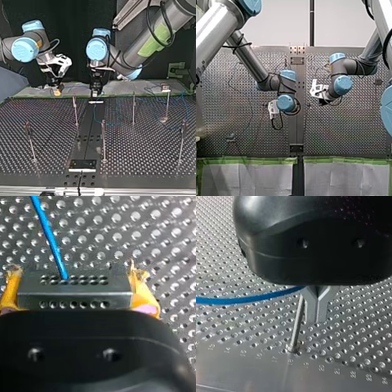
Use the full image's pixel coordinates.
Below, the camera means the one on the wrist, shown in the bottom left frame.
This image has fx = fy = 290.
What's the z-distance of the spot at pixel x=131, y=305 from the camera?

12.2 cm

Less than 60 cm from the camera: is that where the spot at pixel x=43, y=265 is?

yes

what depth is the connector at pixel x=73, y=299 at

11.7 cm

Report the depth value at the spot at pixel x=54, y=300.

11.7 cm

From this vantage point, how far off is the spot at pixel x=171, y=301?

35.2 cm

